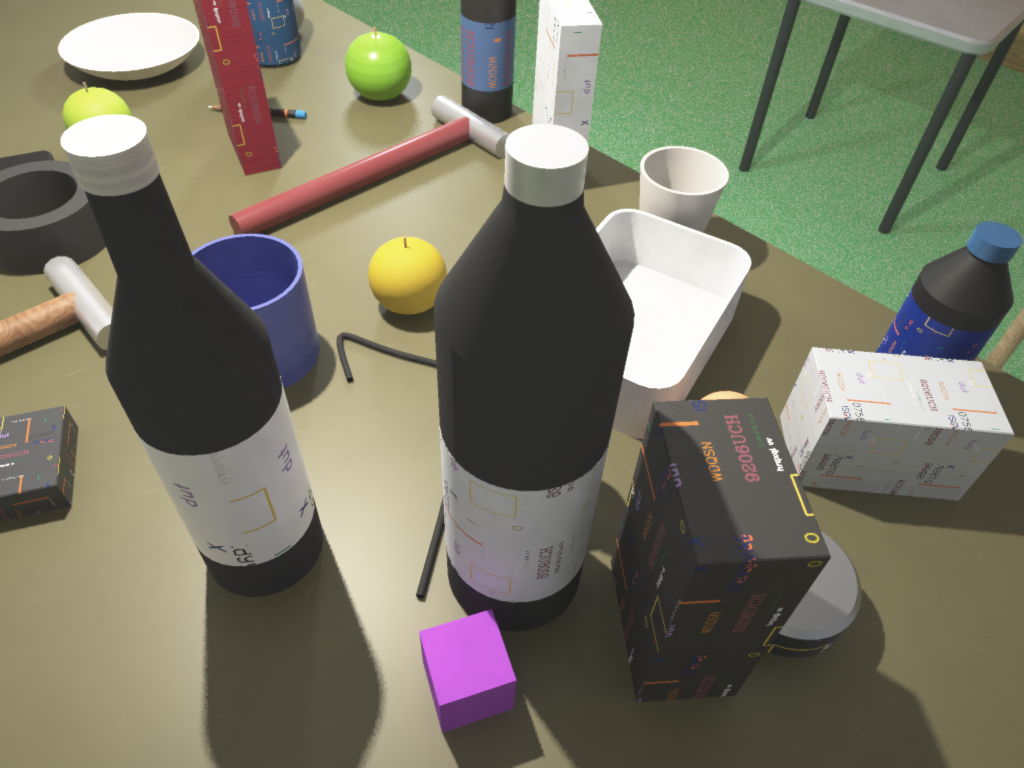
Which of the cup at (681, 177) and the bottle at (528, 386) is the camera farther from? The cup, it's more distant.
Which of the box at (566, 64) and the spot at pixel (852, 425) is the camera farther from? The box at (566, 64), it's more distant.
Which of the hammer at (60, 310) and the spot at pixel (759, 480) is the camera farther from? The hammer at (60, 310), it's more distant.
